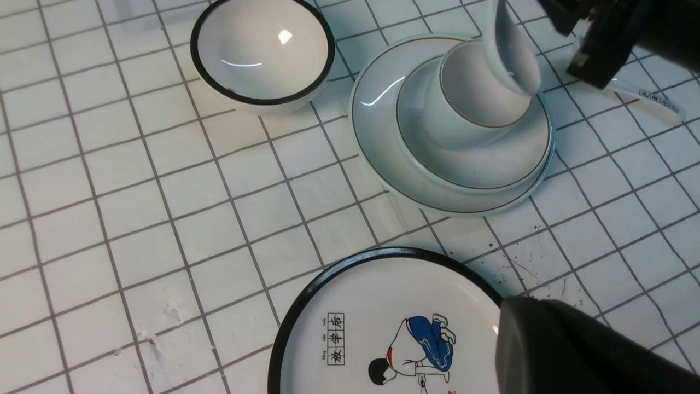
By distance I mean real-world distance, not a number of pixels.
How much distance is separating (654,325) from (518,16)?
32.0 cm

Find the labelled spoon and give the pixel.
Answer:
(651, 98)

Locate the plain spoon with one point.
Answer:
[514, 55]

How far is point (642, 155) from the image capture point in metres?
0.465

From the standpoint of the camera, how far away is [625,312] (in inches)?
15.89

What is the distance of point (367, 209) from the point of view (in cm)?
41.0

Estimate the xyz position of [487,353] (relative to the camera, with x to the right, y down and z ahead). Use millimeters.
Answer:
(102, 113, 372)

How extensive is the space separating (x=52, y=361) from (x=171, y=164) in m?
0.165

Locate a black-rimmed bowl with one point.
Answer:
(262, 48)

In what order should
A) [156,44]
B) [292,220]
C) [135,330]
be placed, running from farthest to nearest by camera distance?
[156,44], [292,220], [135,330]

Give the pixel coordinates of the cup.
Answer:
(465, 103)

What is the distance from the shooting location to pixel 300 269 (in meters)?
0.384

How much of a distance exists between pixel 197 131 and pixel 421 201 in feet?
0.649

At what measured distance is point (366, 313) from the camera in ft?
1.222

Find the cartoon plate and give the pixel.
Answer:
(372, 306)

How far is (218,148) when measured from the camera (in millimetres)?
415

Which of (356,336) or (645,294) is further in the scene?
(645,294)

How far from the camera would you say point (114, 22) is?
45.0 cm

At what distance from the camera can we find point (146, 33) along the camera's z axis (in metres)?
0.449

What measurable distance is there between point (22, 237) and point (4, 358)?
8.7 centimetres

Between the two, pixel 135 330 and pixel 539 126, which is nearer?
pixel 135 330

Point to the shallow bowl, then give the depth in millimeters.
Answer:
(491, 163), 416 millimeters

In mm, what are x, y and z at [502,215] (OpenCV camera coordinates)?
(129, 11, 424)
